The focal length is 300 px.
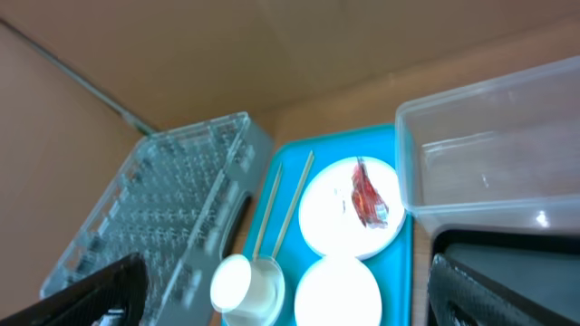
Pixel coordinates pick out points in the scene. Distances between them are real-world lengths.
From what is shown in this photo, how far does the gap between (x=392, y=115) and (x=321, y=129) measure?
161mm

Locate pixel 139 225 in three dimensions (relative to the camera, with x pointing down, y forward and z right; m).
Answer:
(0.171, 0.791, -0.401)

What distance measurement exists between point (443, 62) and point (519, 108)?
0.229 metres

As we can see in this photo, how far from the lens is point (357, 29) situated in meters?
0.587

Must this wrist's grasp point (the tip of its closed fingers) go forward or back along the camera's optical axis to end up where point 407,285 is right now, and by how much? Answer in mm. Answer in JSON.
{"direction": "forward", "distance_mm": 286}

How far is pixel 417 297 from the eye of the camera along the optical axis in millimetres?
372

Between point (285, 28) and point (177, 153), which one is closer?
point (285, 28)

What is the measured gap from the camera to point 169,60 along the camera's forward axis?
74.7 cm

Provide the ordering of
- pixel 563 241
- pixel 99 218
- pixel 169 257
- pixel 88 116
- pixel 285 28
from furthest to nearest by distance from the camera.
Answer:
pixel 88 116 > pixel 99 218 > pixel 169 257 > pixel 285 28 > pixel 563 241

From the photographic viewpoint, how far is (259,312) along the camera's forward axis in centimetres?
43.9

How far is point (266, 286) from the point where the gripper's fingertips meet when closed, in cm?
38.2

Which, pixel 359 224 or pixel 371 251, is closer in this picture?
pixel 371 251

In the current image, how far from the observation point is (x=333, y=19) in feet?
1.896

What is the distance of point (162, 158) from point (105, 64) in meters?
0.301

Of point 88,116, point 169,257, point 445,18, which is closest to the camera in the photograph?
point 445,18

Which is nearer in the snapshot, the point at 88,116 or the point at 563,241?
the point at 563,241

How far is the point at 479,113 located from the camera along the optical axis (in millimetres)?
426

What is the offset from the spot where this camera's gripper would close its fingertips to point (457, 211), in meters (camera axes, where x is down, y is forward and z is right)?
(0.021, 0.232, 0.190)

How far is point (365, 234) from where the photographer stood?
0.457 m

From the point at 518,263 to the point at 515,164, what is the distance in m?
0.144

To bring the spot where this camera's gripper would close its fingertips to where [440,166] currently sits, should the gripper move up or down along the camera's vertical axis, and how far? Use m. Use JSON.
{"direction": "up", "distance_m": 0.028}

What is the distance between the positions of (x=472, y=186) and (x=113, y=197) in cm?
90.5

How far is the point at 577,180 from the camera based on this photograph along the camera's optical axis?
0.358 m

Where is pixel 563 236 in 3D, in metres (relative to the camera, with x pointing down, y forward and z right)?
(0.079, 0.306, 0.289)

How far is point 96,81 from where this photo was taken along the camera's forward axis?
2.868 feet

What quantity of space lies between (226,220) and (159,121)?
0.559 m

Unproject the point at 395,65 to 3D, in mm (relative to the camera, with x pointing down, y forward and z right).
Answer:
(-210, 638, 236)
